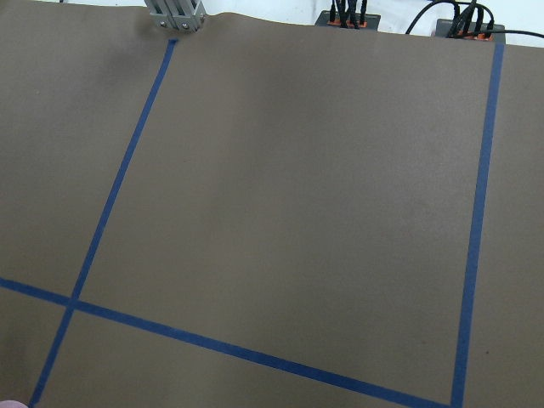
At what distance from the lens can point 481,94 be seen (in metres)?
0.435

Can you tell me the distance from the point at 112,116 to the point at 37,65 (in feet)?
0.530

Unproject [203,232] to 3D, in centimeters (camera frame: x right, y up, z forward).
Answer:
(-7.6, -3.3, 43.3)

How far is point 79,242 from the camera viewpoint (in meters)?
0.452

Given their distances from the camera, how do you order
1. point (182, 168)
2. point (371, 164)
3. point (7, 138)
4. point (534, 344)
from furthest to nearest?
1. point (7, 138)
2. point (182, 168)
3. point (371, 164)
4. point (534, 344)

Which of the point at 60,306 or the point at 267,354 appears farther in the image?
the point at 60,306

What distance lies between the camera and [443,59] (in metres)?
0.457

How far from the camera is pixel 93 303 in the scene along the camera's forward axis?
425 millimetres

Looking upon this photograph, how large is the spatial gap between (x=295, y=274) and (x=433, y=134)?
21.4 cm

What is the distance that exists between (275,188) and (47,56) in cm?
39.7

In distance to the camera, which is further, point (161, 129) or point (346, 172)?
point (161, 129)

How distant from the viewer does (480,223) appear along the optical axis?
1.278 feet

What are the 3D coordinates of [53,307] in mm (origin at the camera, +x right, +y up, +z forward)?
(-241, -115, 431)

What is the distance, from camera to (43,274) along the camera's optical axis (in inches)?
17.56

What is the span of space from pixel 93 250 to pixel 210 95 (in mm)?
231

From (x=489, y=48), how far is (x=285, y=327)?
39.1 centimetres

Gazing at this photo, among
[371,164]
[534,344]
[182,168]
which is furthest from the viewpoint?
[182,168]

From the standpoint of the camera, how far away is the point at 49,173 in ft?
1.608

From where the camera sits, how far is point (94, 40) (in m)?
0.553

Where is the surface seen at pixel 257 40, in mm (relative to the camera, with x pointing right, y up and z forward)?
(-20, 210, 507)

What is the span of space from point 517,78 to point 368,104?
0.539 feet

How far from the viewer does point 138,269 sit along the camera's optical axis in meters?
0.430

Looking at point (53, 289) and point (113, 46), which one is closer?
point (53, 289)
